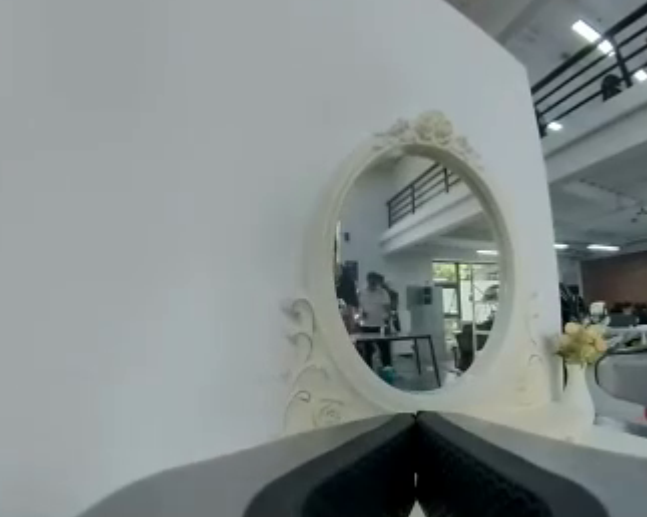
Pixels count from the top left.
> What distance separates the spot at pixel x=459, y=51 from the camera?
Depth: 782 millimetres.
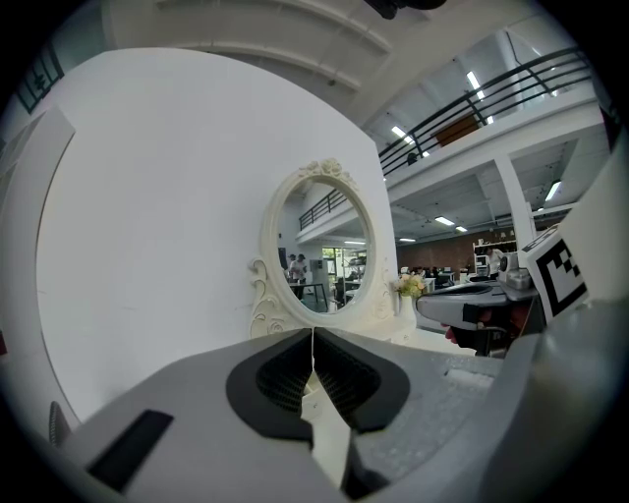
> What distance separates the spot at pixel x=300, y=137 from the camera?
Depth: 595 millimetres.
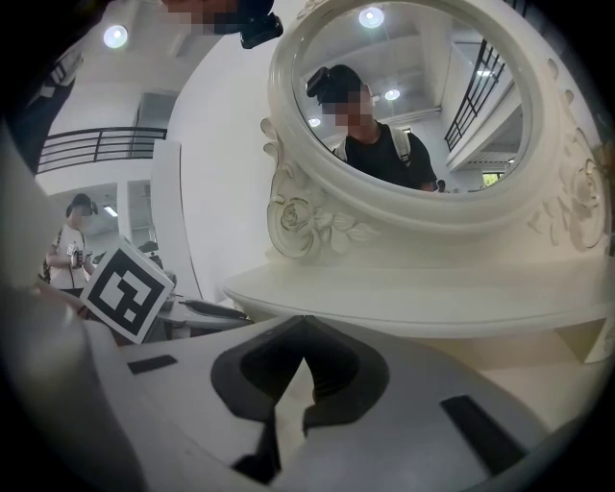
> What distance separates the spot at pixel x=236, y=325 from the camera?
Depth: 153 millimetres.
